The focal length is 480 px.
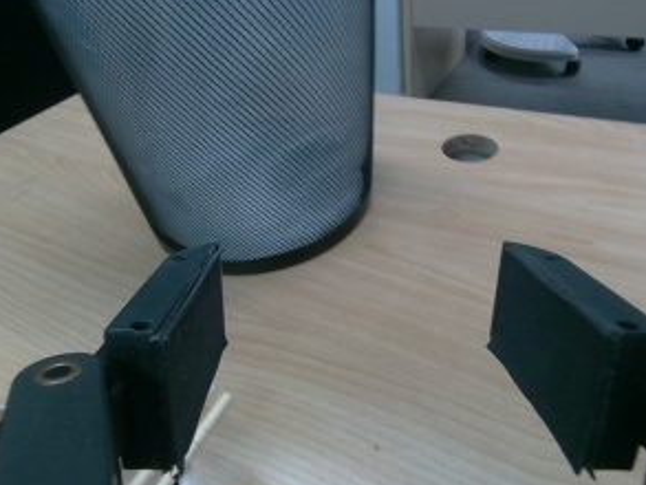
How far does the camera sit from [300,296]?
0.322m

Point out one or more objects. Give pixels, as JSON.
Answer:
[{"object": "mesh bin", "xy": [228, 102]}]

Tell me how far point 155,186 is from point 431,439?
0.224 m

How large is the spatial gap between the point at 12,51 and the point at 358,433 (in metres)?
1.618

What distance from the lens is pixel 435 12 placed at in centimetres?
148.9

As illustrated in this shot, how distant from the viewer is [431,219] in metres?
0.366

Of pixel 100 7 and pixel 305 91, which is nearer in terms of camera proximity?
pixel 100 7

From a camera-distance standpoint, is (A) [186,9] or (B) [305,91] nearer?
(A) [186,9]

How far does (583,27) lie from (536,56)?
0.523 metres

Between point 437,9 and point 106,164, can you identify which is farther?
point 437,9

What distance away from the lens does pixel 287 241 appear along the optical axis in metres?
0.332

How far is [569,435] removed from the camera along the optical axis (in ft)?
0.253

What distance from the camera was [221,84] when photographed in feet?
0.824

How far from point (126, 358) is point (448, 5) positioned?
63.87 inches

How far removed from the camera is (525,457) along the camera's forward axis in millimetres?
226

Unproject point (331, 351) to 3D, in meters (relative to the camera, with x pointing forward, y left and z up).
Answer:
(0.285, -0.005, -0.065)

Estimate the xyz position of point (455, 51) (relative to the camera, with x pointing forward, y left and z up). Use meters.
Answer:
(1.957, -0.540, 0.778)

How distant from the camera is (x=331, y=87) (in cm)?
28.4
